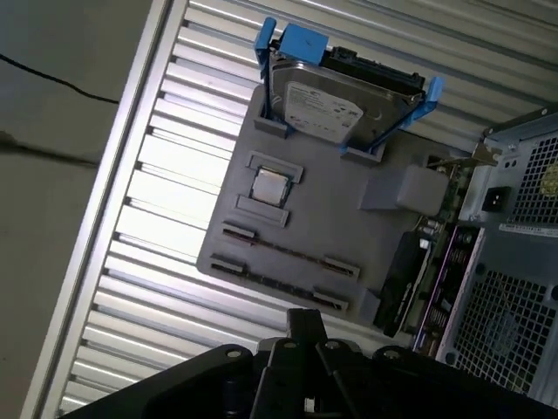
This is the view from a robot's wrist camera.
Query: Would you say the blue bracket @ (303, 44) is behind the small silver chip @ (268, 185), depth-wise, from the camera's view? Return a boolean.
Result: false
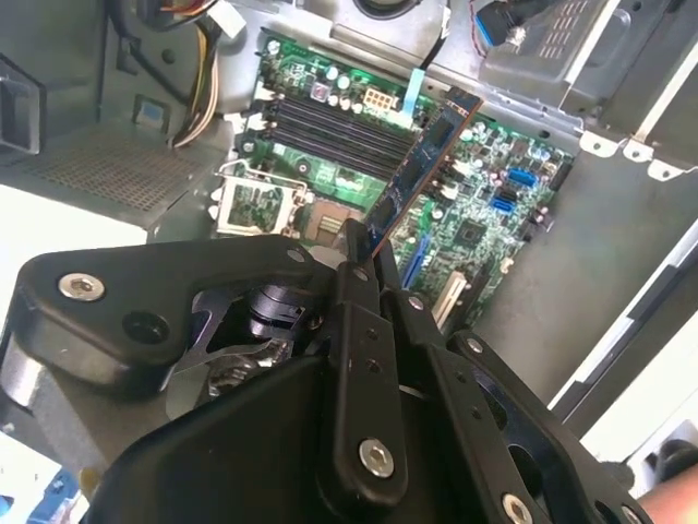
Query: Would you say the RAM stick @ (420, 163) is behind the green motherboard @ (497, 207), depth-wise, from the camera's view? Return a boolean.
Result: false
